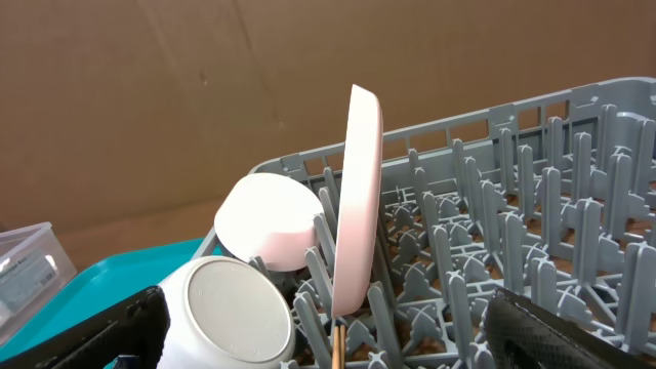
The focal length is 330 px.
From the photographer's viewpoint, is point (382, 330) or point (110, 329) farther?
point (382, 330)

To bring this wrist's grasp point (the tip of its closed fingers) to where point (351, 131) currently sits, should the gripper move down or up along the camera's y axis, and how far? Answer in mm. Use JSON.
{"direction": "up", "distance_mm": 66}

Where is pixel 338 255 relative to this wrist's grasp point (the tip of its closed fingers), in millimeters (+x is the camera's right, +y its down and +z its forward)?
(8, 8, 103)

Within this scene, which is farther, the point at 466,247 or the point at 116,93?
the point at 116,93

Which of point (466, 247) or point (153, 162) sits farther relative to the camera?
point (153, 162)

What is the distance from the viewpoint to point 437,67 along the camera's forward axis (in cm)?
53.9

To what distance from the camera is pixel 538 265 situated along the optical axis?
0.206m

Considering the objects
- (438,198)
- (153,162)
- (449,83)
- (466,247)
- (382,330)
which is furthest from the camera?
(153,162)

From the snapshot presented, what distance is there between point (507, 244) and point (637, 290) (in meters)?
0.076

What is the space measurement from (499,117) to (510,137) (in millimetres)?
29

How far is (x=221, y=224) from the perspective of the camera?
335 mm

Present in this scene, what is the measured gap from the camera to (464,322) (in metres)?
0.224

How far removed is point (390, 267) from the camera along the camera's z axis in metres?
0.339

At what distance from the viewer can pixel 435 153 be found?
1.467 ft

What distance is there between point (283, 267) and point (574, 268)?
0.816ft

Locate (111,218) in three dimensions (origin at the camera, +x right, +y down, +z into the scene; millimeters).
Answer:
(-492, 83, 758)

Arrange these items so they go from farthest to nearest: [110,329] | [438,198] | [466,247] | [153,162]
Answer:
[153,162] > [438,198] > [466,247] > [110,329]

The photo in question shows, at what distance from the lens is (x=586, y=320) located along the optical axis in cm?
23.4

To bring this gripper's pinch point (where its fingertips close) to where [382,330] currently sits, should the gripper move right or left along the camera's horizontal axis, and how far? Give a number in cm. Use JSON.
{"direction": "right", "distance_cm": 4.1}

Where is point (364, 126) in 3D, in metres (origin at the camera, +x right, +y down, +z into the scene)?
(0.024, -0.034, 0.204)

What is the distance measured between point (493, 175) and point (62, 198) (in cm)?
87.4

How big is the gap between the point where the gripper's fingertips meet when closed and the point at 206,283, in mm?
157

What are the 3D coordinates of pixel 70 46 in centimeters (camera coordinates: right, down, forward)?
(-44.5, -23.8, 57.5)

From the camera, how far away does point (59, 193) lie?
0.736 metres

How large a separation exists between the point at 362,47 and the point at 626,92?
1.136 ft

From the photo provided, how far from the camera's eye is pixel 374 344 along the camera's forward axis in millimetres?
277

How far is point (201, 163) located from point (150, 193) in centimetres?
15.1
